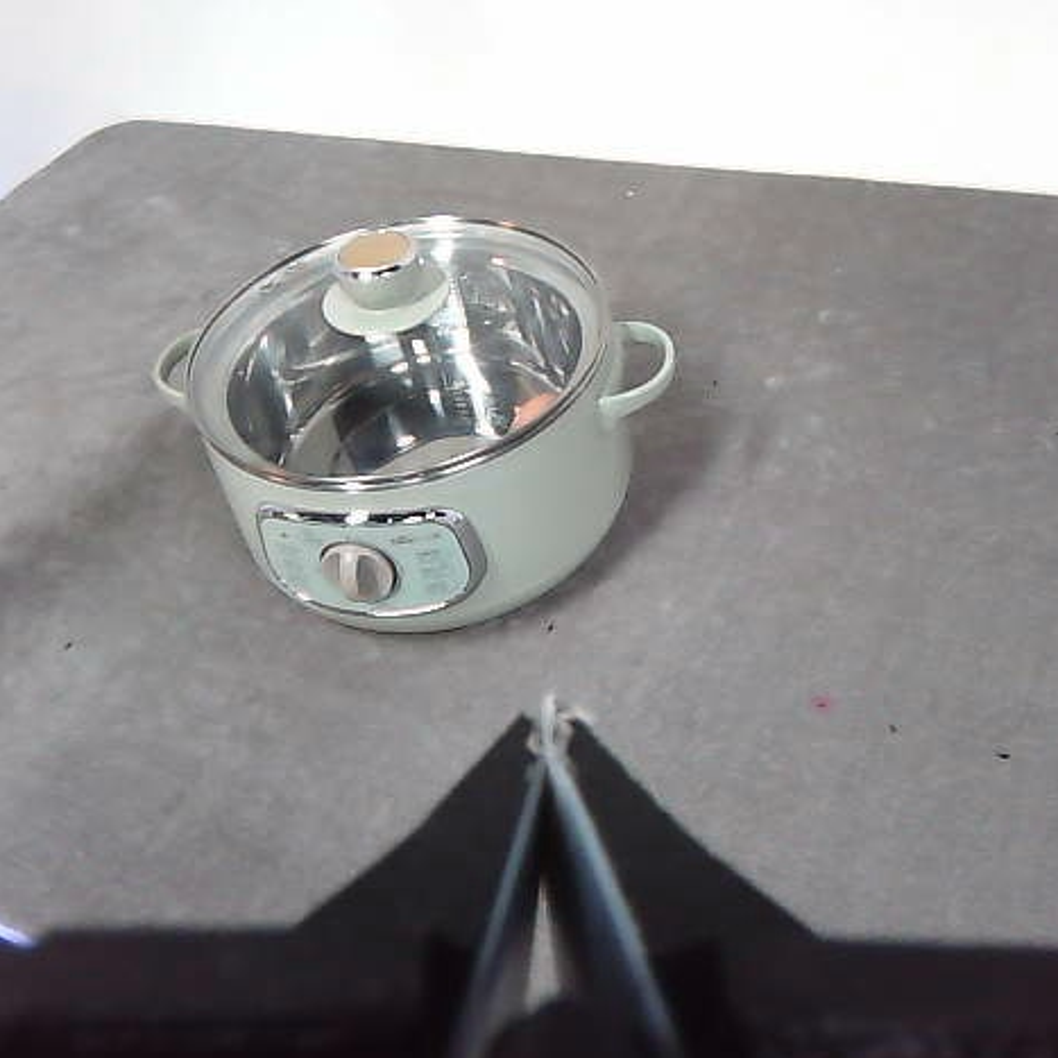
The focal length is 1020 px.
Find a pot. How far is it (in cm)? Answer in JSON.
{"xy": [411, 397], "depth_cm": 67.8}
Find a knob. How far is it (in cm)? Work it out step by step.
Location: (365, 576)
Opposite edges: (332, 546), (386, 594)
Size in pixels = sqrt((386 - 332)**2 + (594 - 546)**2) = 72 px
True size ~ 3.9 cm
Distance from the camera = focal length * true size / size in pixels = 1020 * 3.9 / 72 = 55.2 cm
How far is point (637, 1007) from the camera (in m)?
0.08
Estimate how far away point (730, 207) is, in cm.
87.9
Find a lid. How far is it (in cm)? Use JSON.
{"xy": [325, 402], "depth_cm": 65.6}
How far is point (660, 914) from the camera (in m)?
0.08
